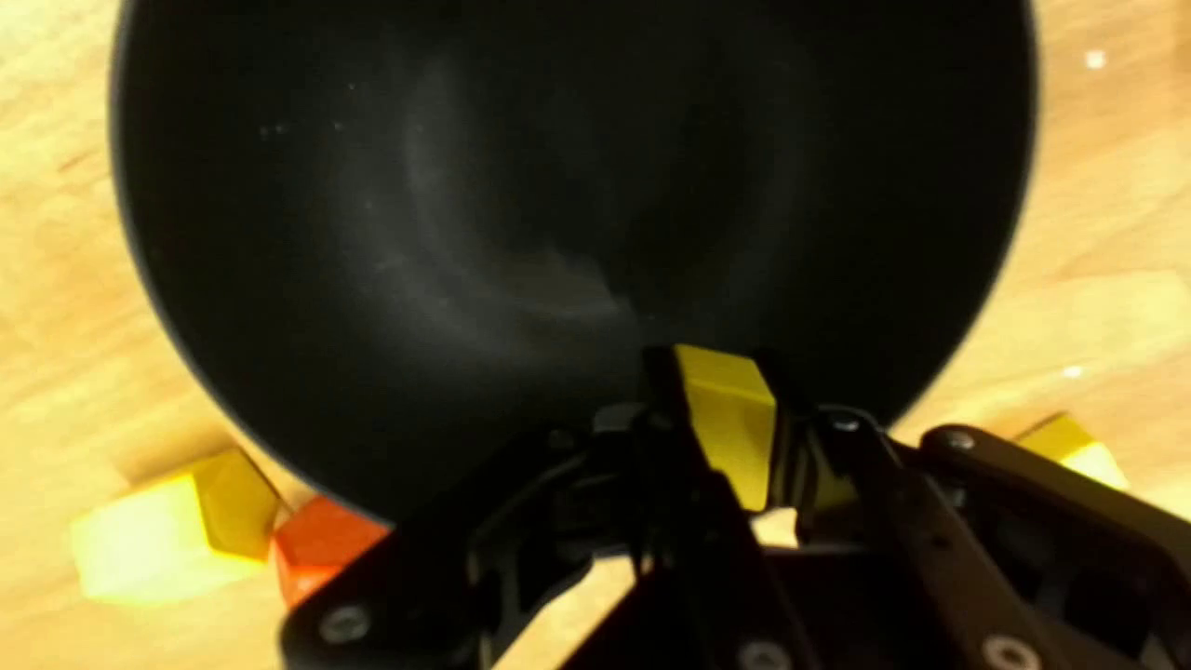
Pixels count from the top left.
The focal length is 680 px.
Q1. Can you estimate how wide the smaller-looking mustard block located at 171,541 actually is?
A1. 3.8 cm

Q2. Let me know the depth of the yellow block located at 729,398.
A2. That's 14.0 cm.

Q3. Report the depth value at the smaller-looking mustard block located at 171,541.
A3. Somewhere near 19.8 cm.

